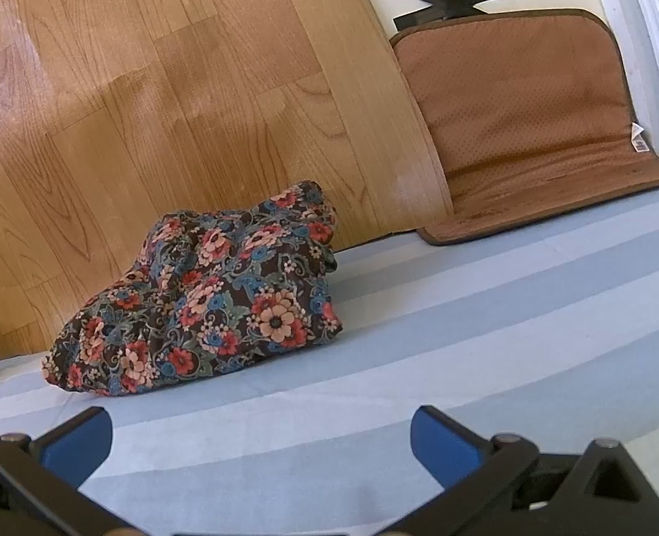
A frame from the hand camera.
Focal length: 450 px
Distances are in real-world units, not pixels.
Q1. Let me check the distance from the point at (x=10, y=114) to the point at (x=443, y=154).
A1. approximately 0.643 m

Q2. Let me check the distance from the point at (x=591, y=87) to the point at (x=24, y=262).
A2. approximately 0.918 m

Q3. Let me check the distance from the point at (x=9, y=41) to the point at (x=632, y=442).
A3. approximately 0.871 m

Q4. Which is the more distant of the point at (x=10, y=114) and the point at (x=632, y=442)?
A4. the point at (x=10, y=114)

Q5. Is the distance from the camera to the point at (x=9, y=41) smaller than the distance from the camera to the point at (x=290, y=286)? Reply YES or NO.
A5. NO

Q6. What's the distance from my viewpoint to the point at (x=443, y=154)?
A6. approximately 0.593 m

Q7. What is the depth value of the point at (x=24, y=262)?
A7. approximately 0.625 m

Q8. Checking: how far is the point at (x=591, y=87) from my camera right now?
A8. approximately 0.554 m

